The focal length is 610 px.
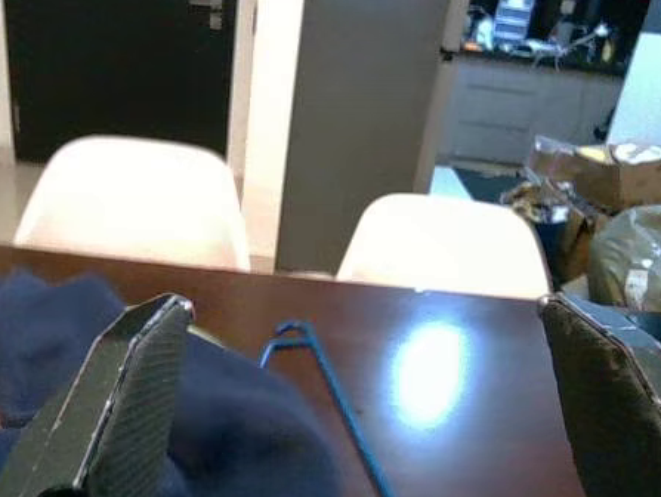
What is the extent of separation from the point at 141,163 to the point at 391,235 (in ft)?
1.226

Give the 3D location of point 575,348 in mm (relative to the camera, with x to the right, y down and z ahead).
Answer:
(40, 16, 98)

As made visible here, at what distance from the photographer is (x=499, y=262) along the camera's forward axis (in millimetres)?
860

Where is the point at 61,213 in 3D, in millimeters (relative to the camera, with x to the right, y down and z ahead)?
(-373, -48, 829)

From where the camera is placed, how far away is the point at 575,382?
9.8 cm

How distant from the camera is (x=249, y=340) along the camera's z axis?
22.52 inches

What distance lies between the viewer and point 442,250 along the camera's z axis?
2.825ft

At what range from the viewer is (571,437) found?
0.099 meters

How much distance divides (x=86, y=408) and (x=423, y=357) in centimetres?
55.1

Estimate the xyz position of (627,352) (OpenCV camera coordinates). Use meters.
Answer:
(0.042, 0.015, 0.086)

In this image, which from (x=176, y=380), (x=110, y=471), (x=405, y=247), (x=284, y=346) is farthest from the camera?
(x=405, y=247)

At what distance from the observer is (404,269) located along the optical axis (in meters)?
0.846

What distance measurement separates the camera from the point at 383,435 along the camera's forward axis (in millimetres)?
465

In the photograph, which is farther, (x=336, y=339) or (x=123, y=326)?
(x=336, y=339)

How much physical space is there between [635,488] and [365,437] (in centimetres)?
39.6

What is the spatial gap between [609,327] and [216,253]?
772 mm

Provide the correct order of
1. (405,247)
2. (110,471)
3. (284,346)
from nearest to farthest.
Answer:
(110,471)
(284,346)
(405,247)

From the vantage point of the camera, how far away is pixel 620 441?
0.083 meters

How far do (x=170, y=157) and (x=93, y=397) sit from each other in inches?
32.72

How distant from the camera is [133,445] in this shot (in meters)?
0.081

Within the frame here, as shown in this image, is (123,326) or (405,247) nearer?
(123,326)

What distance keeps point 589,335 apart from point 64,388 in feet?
0.253

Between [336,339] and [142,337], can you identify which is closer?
[142,337]
